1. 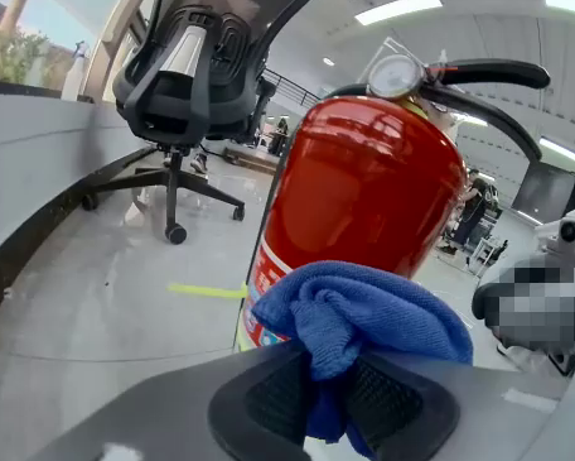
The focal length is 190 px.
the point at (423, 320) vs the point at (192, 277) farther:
the point at (192, 277)
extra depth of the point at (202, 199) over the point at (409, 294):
0.995 metres
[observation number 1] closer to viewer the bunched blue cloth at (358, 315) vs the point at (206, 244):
the bunched blue cloth at (358, 315)
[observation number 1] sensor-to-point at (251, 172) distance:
2.729 metres
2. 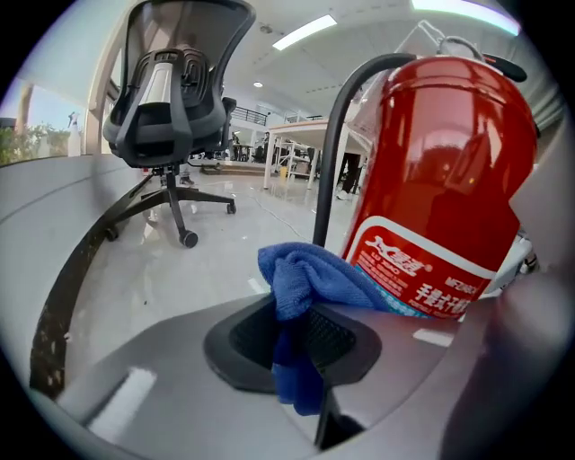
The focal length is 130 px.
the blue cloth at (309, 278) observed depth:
0.090 metres
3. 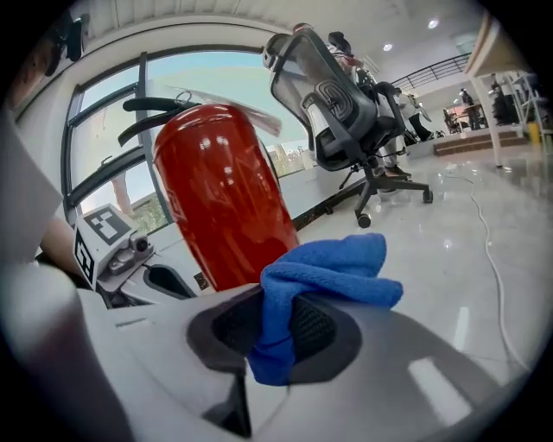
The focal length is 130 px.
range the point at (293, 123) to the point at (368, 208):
1.295 metres
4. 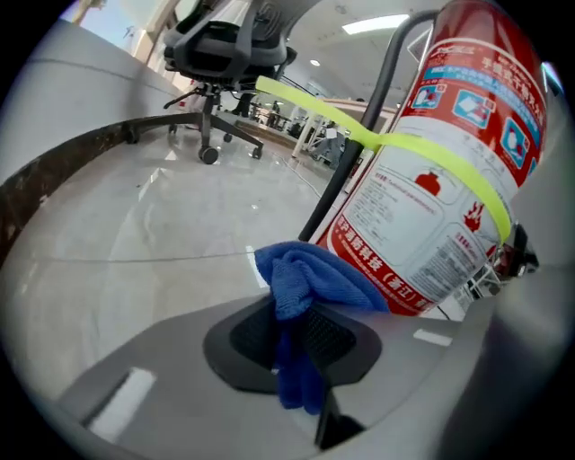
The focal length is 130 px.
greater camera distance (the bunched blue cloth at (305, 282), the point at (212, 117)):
the point at (212, 117)
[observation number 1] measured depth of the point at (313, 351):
0.080 metres
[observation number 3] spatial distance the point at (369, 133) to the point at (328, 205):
0.580 metres
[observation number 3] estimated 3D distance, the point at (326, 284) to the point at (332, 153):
0.670 metres
